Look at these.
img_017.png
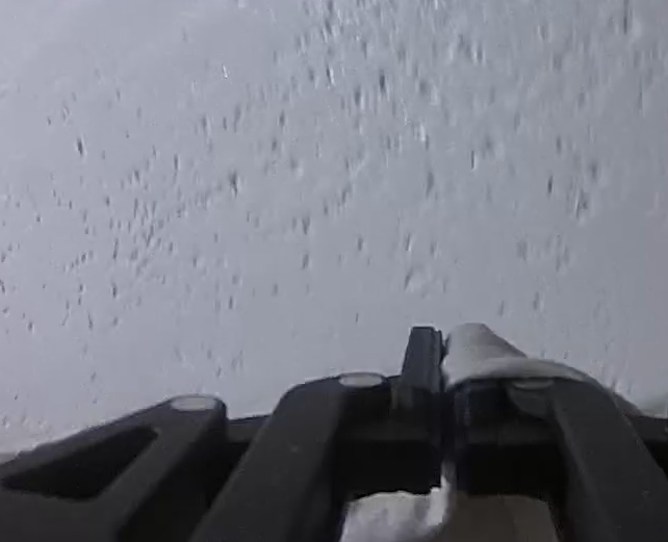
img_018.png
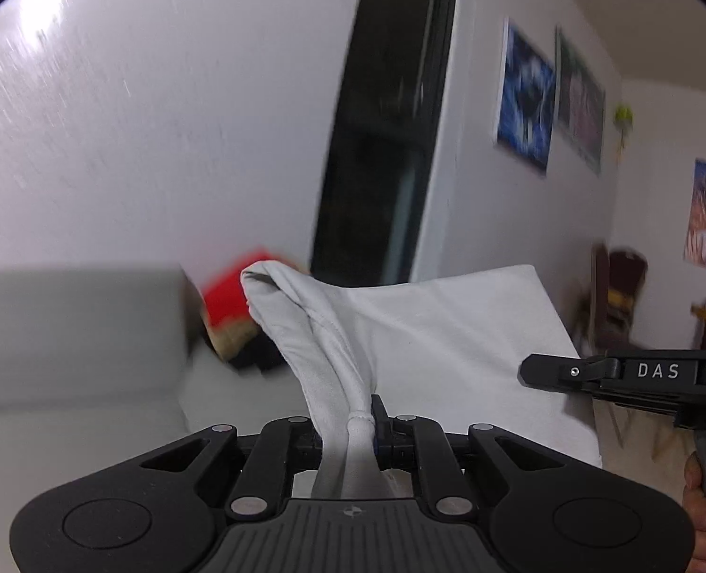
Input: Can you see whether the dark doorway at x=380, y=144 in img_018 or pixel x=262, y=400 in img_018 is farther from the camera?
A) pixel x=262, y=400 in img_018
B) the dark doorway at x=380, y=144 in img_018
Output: B
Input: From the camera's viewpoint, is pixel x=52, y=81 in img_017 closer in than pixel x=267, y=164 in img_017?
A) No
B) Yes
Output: A
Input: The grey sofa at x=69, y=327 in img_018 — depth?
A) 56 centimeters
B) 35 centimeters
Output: A
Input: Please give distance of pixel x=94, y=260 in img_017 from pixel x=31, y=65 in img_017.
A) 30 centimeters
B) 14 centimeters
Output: A
